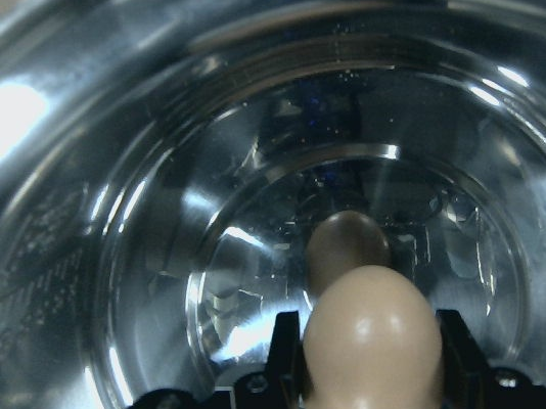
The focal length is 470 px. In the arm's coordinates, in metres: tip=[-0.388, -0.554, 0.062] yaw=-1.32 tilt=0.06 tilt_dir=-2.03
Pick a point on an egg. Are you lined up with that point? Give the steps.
Egg: at (371, 343)
Where the gripper would land: (366, 341)
Offset right in the image ≈ -0.003 m
Offset up in the image ≈ 0.016 m
Image right, in the arm's axes = (cos(yaw), sin(yaw)) = (cos(-1.32), sin(-1.32)) = (0.248, -0.969)
Image up, in the arm's axes = (-sin(yaw), cos(yaw)) = (0.969, 0.248)
Move = offset right * image right + offset up * image up = -0.003 * (0.248, -0.969) + 0.016 * (0.969, 0.248) = (0.015, 0.007) m
Goal = tip + move = (-0.388, -0.554) + (0.015, 0.007) = (-0.373, -0.547) m
Length of the move = sqrt(0.015^2 + 0.007^2) = 0.017 m
Lined up (within 0.02 m)? 0.017 < 0.02, so yes
